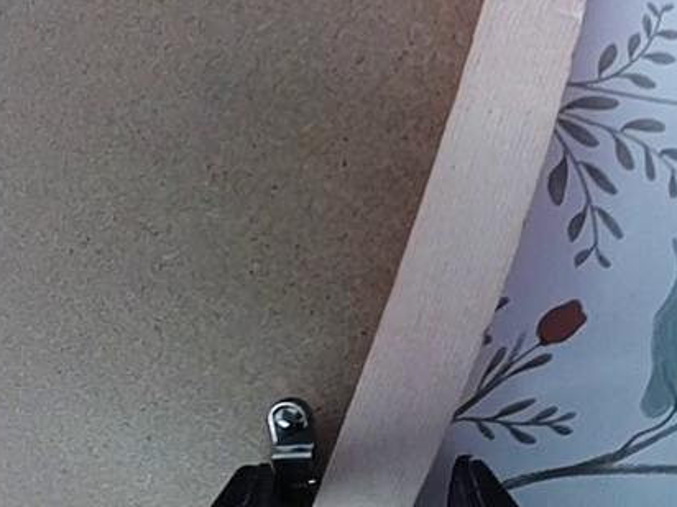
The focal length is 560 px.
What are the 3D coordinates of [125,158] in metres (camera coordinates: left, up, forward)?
(0.045, 0.019, 0.110)

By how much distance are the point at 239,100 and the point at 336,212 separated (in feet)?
0.095

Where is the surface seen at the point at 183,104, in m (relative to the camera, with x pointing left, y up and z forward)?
(0.031, 0.030, 0.107)

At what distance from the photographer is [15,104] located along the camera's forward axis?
11.9cm

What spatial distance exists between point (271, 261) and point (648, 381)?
74mm

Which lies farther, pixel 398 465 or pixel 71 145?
pixel 71 145

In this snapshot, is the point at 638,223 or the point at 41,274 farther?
the point at 41,274

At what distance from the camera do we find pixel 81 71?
11.3 centimetres

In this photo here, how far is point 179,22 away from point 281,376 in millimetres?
74

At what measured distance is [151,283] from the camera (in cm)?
10.9

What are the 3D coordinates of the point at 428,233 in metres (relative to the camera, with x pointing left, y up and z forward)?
(-0.014, 0.003, 0.087)

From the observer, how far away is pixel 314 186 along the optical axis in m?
0.101

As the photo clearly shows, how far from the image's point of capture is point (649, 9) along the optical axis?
89 mm

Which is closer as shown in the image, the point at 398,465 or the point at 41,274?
the point at 398,465

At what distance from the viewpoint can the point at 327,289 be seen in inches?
3.96

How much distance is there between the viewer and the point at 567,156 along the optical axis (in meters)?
0.095

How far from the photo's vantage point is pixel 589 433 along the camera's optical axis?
3.77 inches

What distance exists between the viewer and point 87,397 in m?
0.115

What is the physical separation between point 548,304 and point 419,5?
2.34 inches

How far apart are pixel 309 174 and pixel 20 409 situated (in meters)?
0.094

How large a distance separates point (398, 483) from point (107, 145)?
0.089m
